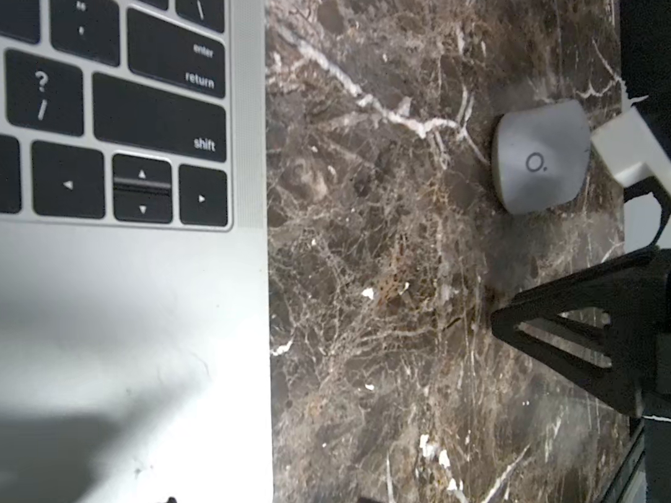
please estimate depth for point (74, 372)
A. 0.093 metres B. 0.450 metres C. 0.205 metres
A
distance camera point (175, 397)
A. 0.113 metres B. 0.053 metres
A
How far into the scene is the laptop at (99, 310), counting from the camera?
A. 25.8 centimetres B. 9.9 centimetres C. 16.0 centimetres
B
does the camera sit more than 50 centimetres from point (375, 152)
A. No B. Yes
A
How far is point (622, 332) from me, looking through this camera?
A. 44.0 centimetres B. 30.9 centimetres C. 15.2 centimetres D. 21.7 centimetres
D
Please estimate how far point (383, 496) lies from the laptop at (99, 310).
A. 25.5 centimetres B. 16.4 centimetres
B
